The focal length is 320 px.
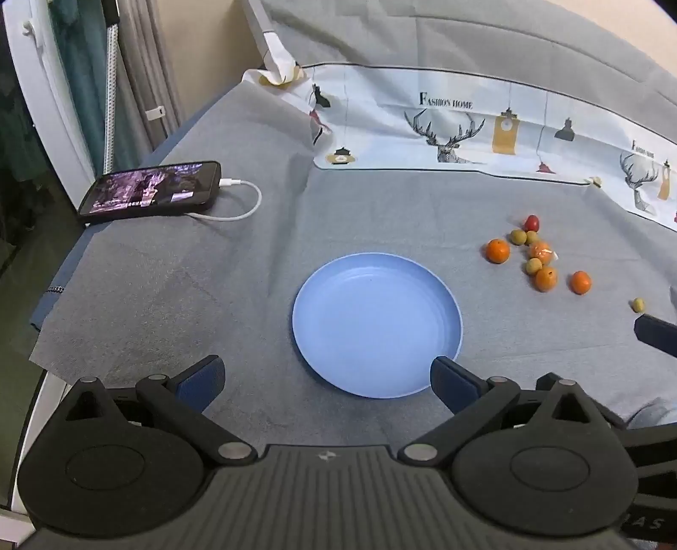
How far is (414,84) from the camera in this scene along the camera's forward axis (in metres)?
0.574

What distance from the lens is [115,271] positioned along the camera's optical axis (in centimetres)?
22.6

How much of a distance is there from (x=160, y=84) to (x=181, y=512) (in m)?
1.028

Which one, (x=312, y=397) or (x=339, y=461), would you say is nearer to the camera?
(x=339, y=461)

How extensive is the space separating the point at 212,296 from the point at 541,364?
401mm

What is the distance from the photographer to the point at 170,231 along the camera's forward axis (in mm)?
269

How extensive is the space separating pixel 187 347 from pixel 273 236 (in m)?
0.196

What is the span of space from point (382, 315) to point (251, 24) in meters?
0.596

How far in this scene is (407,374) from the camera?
33.4 centimetres

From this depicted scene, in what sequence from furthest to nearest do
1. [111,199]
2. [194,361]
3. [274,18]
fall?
[274,18]
[111,199]
[194,361]

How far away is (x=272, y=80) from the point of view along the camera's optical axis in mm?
459

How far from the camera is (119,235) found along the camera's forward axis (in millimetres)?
248

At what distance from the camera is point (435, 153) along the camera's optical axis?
643 mm

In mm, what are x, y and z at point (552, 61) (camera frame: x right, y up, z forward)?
(487, 484, 465)

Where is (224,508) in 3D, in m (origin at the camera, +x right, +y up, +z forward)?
(-0.019, -0.040, 0.040)

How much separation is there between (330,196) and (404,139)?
0.859 ft

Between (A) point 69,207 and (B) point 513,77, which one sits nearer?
(B) point 513,77

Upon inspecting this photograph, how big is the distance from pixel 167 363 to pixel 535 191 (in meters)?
0.693

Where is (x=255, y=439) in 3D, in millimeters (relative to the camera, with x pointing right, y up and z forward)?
(-74, -147, 249)

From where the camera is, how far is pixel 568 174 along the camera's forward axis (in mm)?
589

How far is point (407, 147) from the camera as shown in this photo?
653 millimetres

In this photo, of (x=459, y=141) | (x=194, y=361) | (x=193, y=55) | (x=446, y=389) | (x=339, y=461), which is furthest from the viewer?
(x=193, y=55)

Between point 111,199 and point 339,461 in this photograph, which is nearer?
point 339,461
